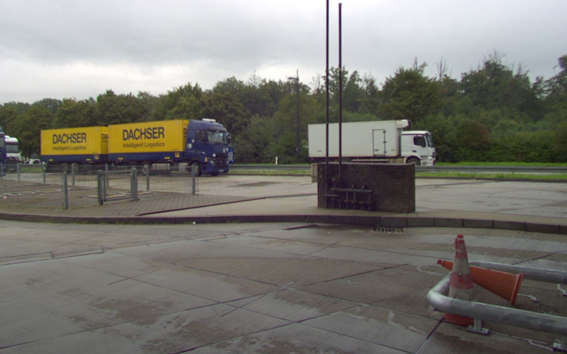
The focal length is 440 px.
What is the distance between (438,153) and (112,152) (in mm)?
29165

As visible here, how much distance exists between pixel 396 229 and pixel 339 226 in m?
1.10

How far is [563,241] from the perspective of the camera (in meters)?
7.80

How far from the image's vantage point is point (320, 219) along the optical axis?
9665 mm

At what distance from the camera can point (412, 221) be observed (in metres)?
9.42

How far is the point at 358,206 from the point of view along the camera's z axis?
10477 mm

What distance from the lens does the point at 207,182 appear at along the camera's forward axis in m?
24.7

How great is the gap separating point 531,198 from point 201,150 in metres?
20.2

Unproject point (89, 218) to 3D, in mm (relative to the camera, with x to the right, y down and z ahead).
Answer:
(-4312, 912, 9527)

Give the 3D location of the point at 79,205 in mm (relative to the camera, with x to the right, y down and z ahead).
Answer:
(-5308, 753, 11104)

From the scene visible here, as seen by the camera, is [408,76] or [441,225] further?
[408,76]

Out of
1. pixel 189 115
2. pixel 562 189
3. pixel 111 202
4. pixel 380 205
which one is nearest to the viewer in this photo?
pixel 380 205

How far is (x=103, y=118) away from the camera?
5764cm

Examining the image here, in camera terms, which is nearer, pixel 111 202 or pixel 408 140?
pixel 111 202

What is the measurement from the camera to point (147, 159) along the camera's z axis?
32443 millimetres

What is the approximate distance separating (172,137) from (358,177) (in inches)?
910

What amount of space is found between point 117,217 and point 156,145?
23.4m

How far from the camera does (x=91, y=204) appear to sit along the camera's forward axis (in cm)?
1133

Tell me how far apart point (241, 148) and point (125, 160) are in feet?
63.4

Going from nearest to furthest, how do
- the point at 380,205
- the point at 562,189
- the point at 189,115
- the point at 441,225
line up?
the point at 441,225 → the point at 380,205 → the point at 562,189 → the point at 189,115

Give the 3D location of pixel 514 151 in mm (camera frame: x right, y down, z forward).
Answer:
(20086, -2255, 41821)

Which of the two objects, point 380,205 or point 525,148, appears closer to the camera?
point 380,205

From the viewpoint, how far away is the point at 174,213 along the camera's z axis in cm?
994
